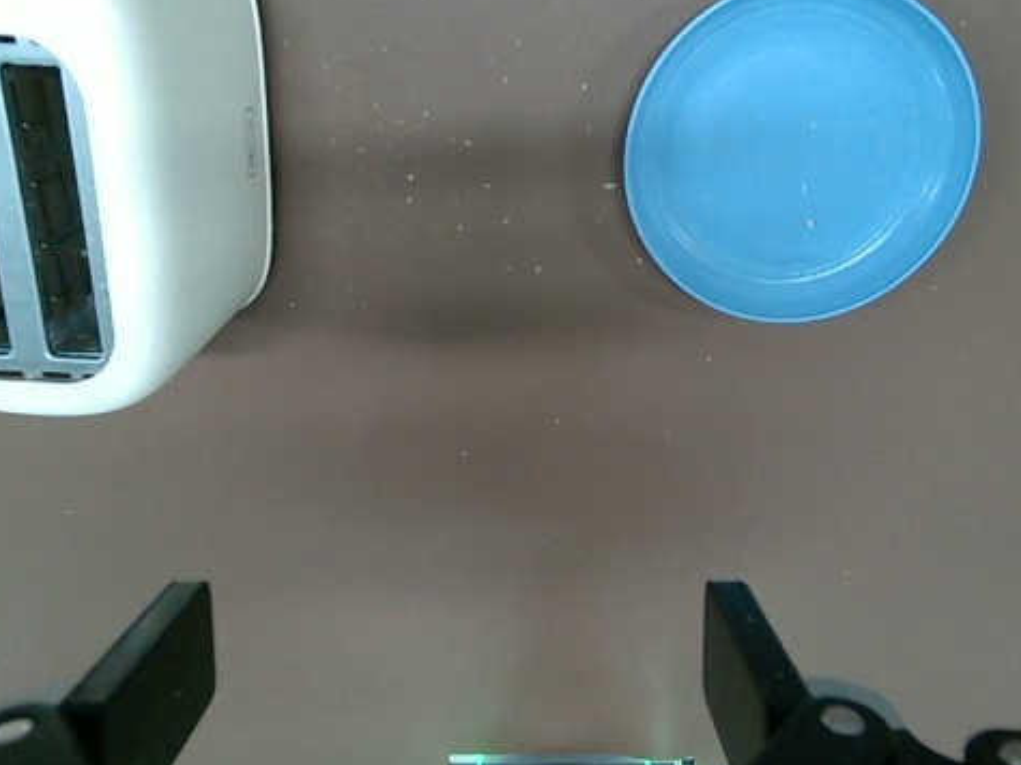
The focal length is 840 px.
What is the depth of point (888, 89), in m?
0.47
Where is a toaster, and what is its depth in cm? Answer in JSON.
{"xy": [46, 61], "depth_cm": 32.5}
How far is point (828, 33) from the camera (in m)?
0.46
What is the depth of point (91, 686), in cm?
11.6
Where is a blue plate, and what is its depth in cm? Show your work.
Position in the image: (804, 125)
Opposite edges: (671, 278), (934, 15)
Span in pixels = sqrt((934 - 671)^2 + (278 - 15)^2) = 372 px
Actual span: about 19.8 cm
Distance = focal length * actual span / span in pixels = 840 * 19.8 / 372 = 44.7 cm
